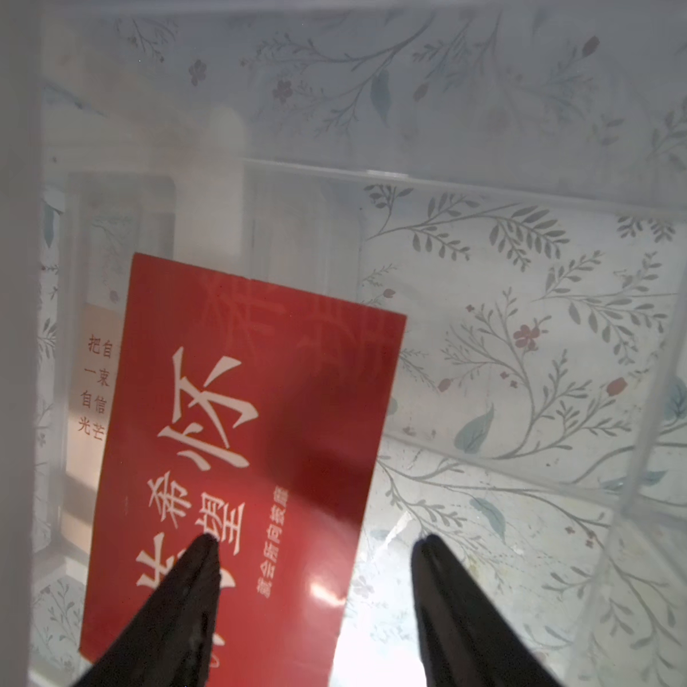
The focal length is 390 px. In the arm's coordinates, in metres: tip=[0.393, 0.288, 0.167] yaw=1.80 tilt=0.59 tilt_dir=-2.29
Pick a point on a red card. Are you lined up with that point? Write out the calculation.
Red card: pixel (256, 368)
Spot straight below the gripper: (331, 547)
Gap right in the image ~ -0.021 m
Gap up in the image ~ 0.043 m
Image right, in the arm's axes = (cos(yaw), sin(yaw)) = (cos(1.80), sin(1.80)) = (-0.227, 0.974)
Image up, in the arm's axes = (-sin(yaw), cos(yaw)) = (-0.974, -0.227)
Move = gap right * image right + gap up * image up = -0.021 * (-0.227, 0.974) + 0.043 * (-0.974, -0.227) = (-0.037, -0.030) m
New position = tip + move = (0.393, 0.288) + (-0.037, -0.030) = (0.356, 0.258) m
Distance to move = sqrt((-0.037)**2 + (-0.030)**2) = 0.048 m
Lined up (within 0.02 m)? 0.048 >= 0.02, so no
